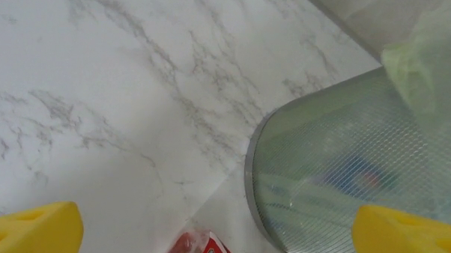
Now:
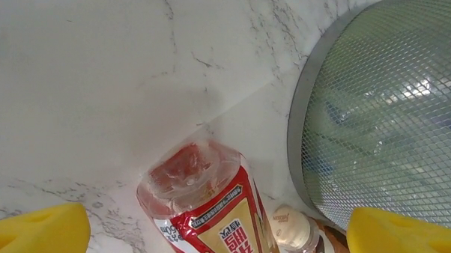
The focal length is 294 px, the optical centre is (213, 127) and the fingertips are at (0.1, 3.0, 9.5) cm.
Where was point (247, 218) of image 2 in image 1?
out of view
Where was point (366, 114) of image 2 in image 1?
[286, 186]
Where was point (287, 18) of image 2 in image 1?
[223, 139]
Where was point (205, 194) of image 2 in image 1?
out of view
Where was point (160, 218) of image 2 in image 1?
out of view
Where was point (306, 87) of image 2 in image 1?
[249, 175]
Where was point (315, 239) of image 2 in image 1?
out of view
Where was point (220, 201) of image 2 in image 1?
out of view
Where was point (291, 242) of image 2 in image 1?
out of view
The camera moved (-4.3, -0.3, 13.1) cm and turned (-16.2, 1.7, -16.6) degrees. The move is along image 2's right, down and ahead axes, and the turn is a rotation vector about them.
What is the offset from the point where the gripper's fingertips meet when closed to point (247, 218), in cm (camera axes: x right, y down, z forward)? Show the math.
Same point in image 1: out of view, so can't triangulate
Depth ≈ 15.5 cm
Right of the camera = (x − centre x) × depth ÷ focal length = (247 − 213) × 15.5 ÷ 294 = 1.8 cm
Down from the camera = (y − centre y) × depth ÷ focal length = (218 − 127) × 15.5 ÷ 294 = 4.8 cm
Offset = (right, down, depth) − fingertips = (1.8, 4.8, 15.5) − (0.1, 3.0, 9.5) = (1.7, 1.8, 6.0) cm
If I closed now, would that point be between the fingertips? no
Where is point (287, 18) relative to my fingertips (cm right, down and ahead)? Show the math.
Same point in image 1: (223, 139)
Lens distortion: small
With the camera's turn undone = (223, 139) rotated by (16.2, -1.7, 16.6) degrees = (223, 57)
Disparity in x = 223 − 287 = -64 px
Pixels from centre = 223 − 213 = 10 px
Depth = (focal length × move right − pixels from centre × move ahead) ÷ disparity = (294 × (-4.3) − 10 × 13.1) ÷ (-64) = (-1264.2 − 131) ÷ (-64) = -1395.2 ÷ (-64) = 21.8 cm
Right of the camera = (x − centre x) × depth ÷ focal length = (287 − 213) × 21.8 ÷ 294 = 5.5 cm
Down from the camera = (y − centre y) × depth ÷ focal length = (18 − 127) × 21.8 ÷ 294 = -8.1 cm
Offset = (right, down, depth) − fingertips = (5.5, -8.1, 21.8) − (0.1, 3.0, 9.5) = (5.4, -11.1, 12.3) cm
If I closed now, would that point be between the fingertips? no
